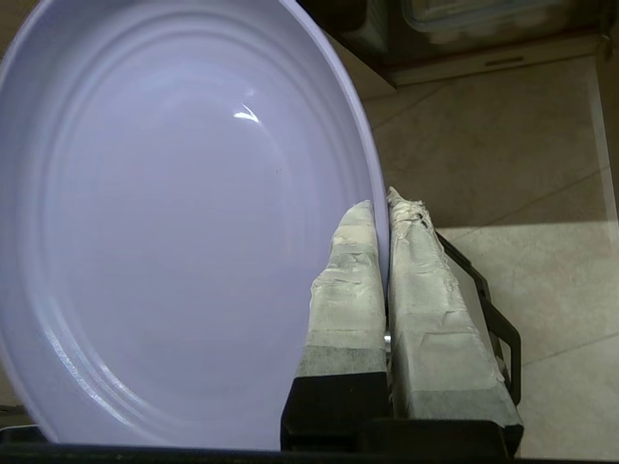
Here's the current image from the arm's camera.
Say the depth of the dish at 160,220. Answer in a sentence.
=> Its depth is about 0.176m.
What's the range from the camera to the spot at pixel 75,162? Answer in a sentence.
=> The camera is 0.189m from the spot at pixel 75,162.
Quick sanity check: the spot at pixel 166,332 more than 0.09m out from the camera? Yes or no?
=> Yes.
